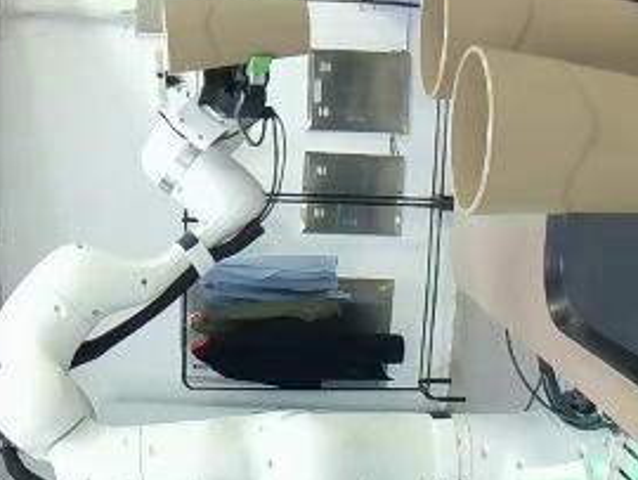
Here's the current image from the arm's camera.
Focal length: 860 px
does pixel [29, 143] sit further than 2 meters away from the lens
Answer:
yes
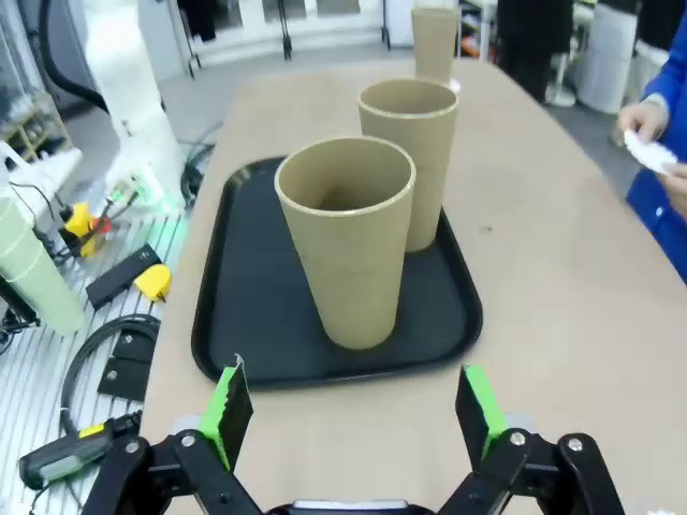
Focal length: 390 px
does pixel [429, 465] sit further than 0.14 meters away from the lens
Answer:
yes
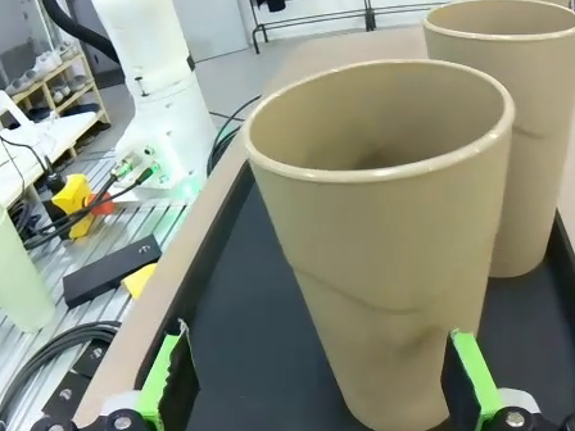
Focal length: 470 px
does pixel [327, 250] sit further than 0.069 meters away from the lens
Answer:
yes
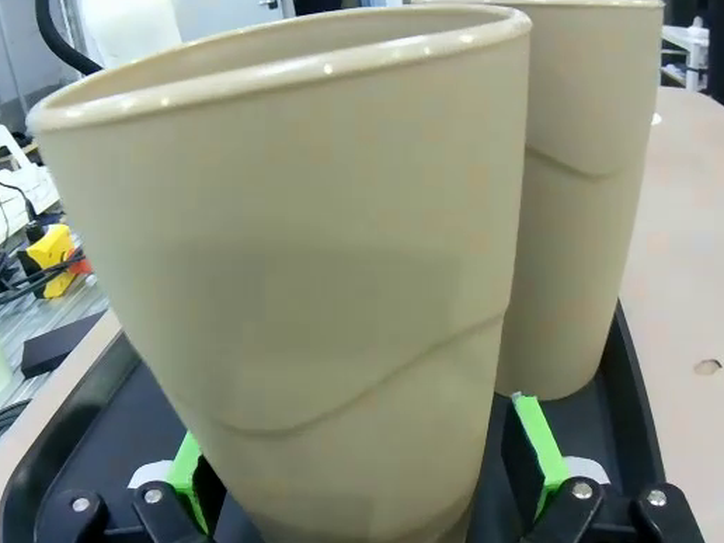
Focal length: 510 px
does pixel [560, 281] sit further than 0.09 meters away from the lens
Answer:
yes
